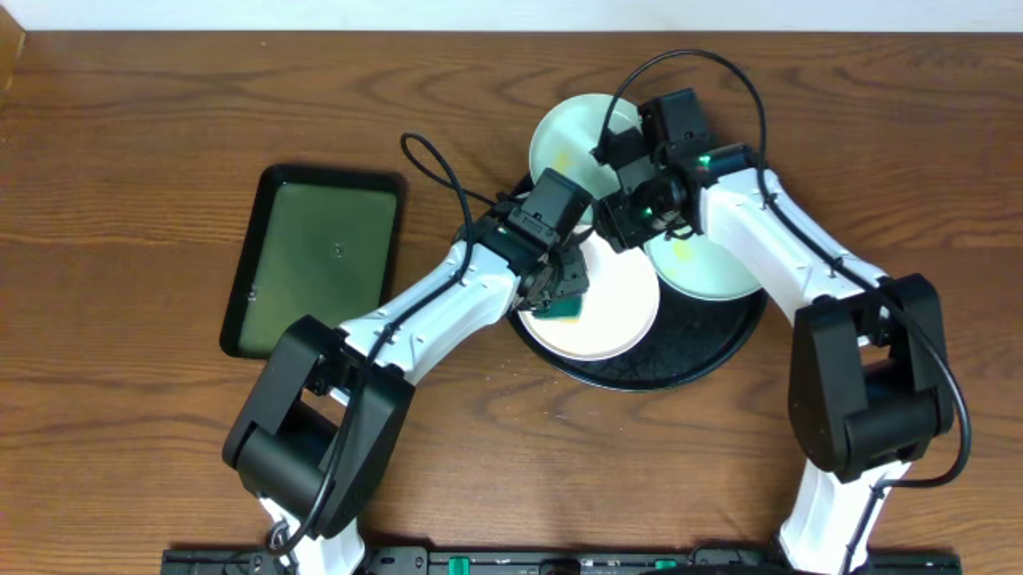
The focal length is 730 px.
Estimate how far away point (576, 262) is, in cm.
79.4
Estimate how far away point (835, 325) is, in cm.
47.6
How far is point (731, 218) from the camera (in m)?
0.608
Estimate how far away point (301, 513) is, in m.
0.470
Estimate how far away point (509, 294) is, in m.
0.604
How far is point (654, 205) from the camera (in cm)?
77.5
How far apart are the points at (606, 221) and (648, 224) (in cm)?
5.0
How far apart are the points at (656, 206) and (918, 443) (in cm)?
35.3
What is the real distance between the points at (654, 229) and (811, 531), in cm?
34.7
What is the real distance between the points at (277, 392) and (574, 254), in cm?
40.7
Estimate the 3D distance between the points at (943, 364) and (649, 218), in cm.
36.1
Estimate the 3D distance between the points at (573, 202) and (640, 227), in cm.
15.5
